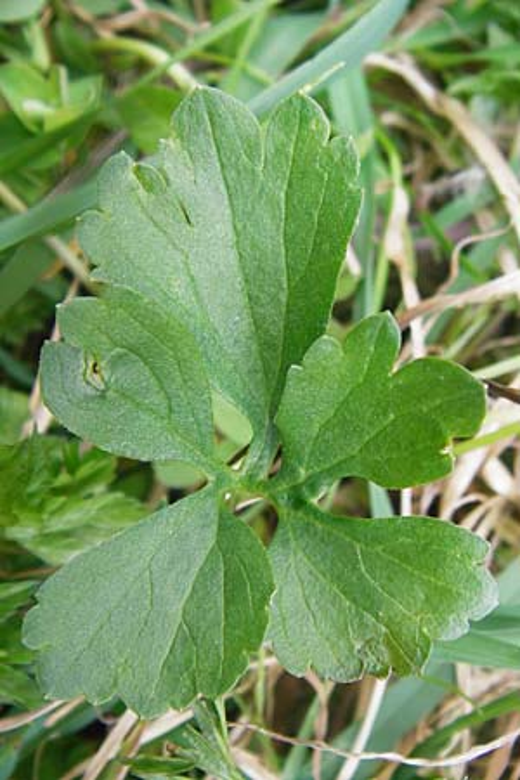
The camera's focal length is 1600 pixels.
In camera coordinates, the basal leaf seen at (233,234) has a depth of 17 centimeters.
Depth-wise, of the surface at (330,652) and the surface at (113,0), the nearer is the surface at (330,652).
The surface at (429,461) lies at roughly 16 centimeters from the camera.
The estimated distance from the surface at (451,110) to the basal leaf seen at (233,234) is 7 centimeters.
